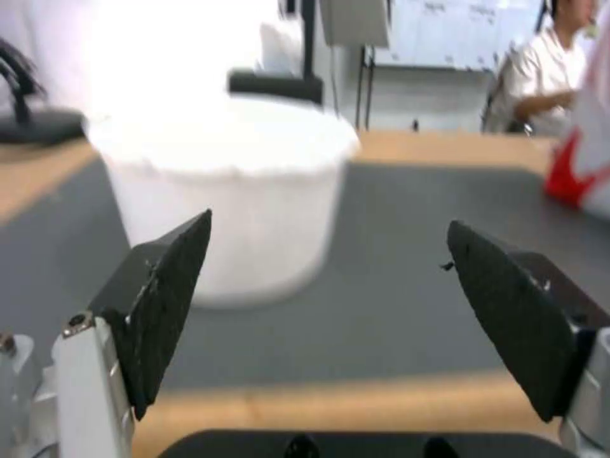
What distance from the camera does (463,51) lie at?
2.774m

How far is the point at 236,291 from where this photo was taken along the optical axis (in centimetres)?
25.0

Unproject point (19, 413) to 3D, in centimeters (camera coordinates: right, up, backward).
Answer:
(-6.6, -3.2, -7.1)

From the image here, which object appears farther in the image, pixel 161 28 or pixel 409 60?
pixel 409 60

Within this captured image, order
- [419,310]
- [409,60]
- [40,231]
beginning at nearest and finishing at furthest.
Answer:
[419,310] → [40,231] → [409,60]

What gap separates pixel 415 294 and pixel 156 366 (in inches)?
9.26

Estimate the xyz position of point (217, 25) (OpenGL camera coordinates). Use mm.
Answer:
(-200, 357, -712)

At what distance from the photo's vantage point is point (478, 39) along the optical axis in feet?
9.066

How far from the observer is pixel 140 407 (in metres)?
0.081

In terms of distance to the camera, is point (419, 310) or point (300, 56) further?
point (300, 56)

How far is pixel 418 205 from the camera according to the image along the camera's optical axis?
42.5cm

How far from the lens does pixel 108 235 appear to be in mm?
310

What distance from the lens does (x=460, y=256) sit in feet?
0.393

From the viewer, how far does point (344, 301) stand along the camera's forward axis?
26.1cm

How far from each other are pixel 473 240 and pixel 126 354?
113 mm

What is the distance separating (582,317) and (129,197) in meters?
0.252

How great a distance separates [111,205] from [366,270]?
0.298m

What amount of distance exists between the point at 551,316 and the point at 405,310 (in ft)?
0.603

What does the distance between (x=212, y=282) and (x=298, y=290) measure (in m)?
0.072

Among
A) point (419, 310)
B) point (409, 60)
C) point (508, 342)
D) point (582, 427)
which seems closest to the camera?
point (582, 427)

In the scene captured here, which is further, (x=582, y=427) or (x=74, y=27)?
(x=74, y=27)

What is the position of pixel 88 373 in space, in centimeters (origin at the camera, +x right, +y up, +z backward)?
(-4.5, -2.3, -6.4)

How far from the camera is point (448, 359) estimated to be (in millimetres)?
222
